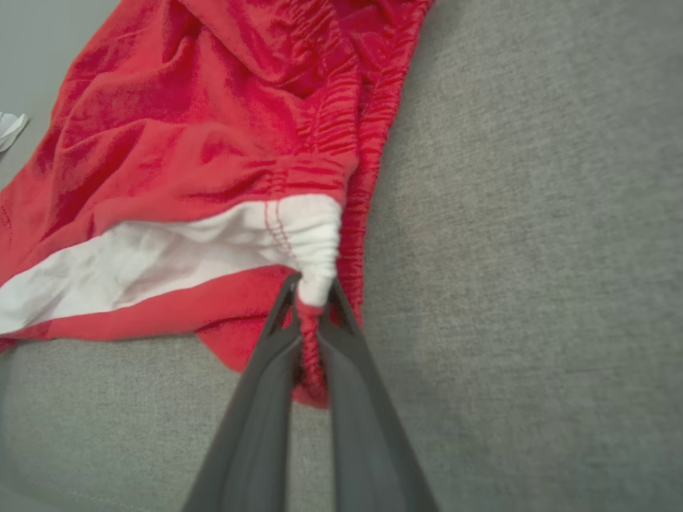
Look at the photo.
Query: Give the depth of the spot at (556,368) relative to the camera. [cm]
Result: 8.9
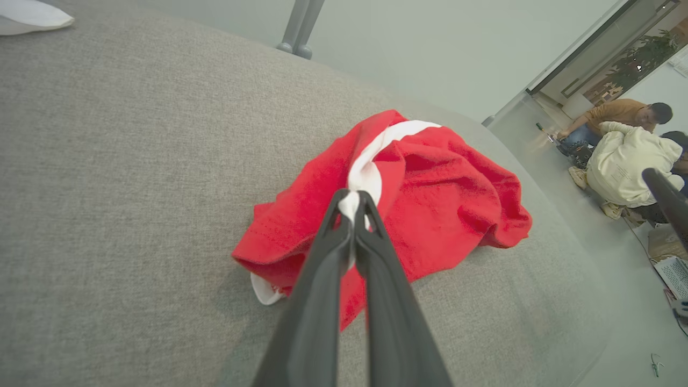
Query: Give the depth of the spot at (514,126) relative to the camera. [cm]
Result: 218.0
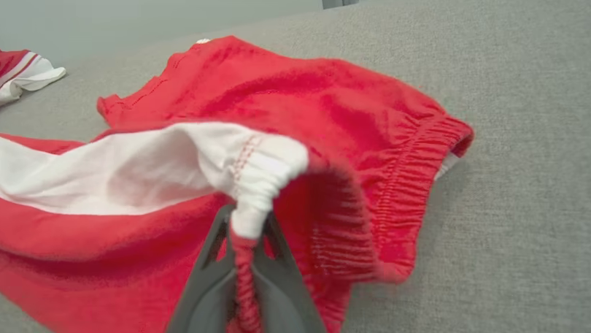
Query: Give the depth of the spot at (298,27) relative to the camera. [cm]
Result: 37.0
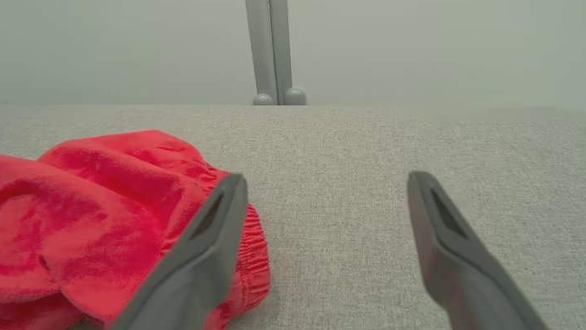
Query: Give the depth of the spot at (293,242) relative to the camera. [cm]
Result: 25.1
